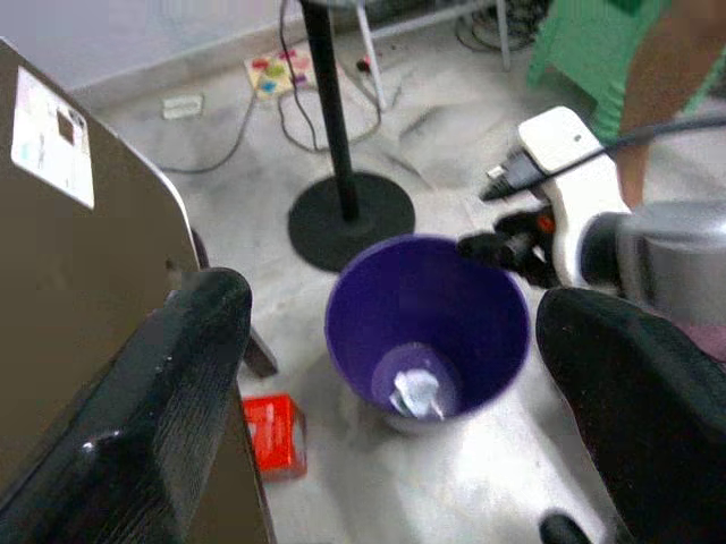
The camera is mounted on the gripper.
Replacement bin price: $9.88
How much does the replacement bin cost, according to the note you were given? The replacement bin costs $9.88.
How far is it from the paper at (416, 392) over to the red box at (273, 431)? About 10.2 inches.
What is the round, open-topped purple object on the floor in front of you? It is a bin with something crumpled and pale at the bottom.
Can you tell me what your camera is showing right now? I see a purple bin on a pale floor between two dark gripper fingers, with a red box, a black stand, cables and some robotic hardware around it.
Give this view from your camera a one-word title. Bin
